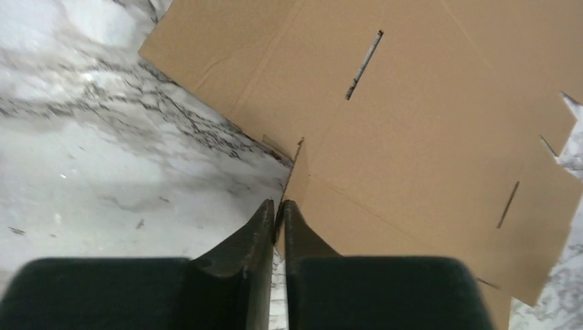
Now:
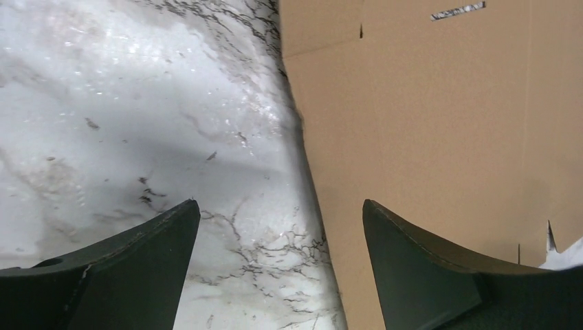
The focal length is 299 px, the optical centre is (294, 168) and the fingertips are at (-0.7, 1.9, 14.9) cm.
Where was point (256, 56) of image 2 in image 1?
[155, 126]
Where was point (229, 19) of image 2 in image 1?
[117, 104]
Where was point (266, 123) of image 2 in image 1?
[184, 181]
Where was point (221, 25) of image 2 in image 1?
[112, 111]
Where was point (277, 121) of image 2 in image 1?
[194, 176]
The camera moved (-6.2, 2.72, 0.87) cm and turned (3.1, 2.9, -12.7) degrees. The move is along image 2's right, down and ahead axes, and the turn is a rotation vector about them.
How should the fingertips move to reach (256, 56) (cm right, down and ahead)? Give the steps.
In image 1: (155, 126)
Lens distortion: small
Corrected for the turn = (155, 126) rotated by (-3.1, -2.9, 12.7) degrees = (149, 110)
Parallax in x = 149 - 256 = -107 px
Pixels from centre = 149 - 294 = -145 px
Depth = (focal length * move right - pixels from centre * move ahead) / parallax = (299 * (-6.2) - (-145) * 0.87) / (-107) = (-1853.8 - (-126.15)) / (-107) = -1727.65 / (-107) = 16.1 cm
Right of the camera = (x - centre x) * depth / focal length = (256 - 294) * 16.1 / 299 = -2.0 cm
Down from the camera = (y - centre y) * depth / focal length = (56 - 168) * 16.1 / 299 = -6.0 cm
Offset = (right, down, depth) - fingertips = (-2.0, -6.0, 16.1) - (-0.7, 1.9, 14.9) = (-1.3, -7.9, 1.2) cm
Between the fingers? no
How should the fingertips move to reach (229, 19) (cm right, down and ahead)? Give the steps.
In image 1: (117, 104)
Lens distortion: small
Corrected for the turn = (117, 104) rotated by (-3.1, -2.9, 12.7) degrees = (116, 79)
Parallax in x = 116 - 229 = -113 px
Pixels from centre = 116 - 294 = -178 px
Depth = (focal length * move right - pixels from centre * move ahead) / parallax = (299 * (-6.2) - (-178) * 0.87) / (-113) = (-1853.8 - (-154.86)) / (-113) = -1698.94 / (-113) = 15.0 cm
Right of the camera = (x - centre x) * depth / focal length = (229 - 294) * 15.0 / 299 = -3.3 cm
Down from the camera = (y - centre y) * depth / focal length = (19 - 168) * 15.0 / 299 = -7.5 cm
Offset = (right, down, depth) - fingertips = (-3.3, -7.5, 15.0) - (-0.7, 1.9, 14.9) = (-2.6, -9.4, 0.1) cm
Between the fingers? no
